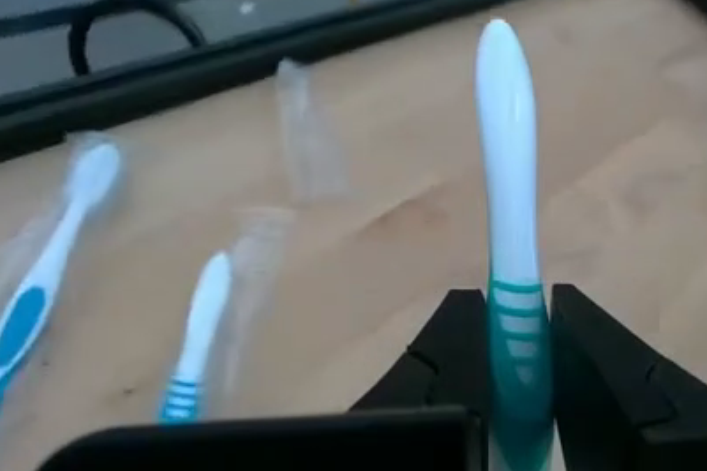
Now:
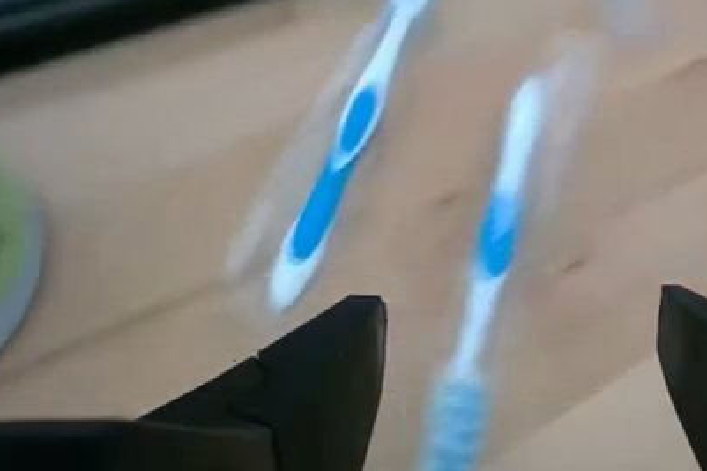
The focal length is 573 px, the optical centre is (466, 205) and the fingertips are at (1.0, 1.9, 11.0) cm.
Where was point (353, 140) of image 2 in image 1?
[13, 347]
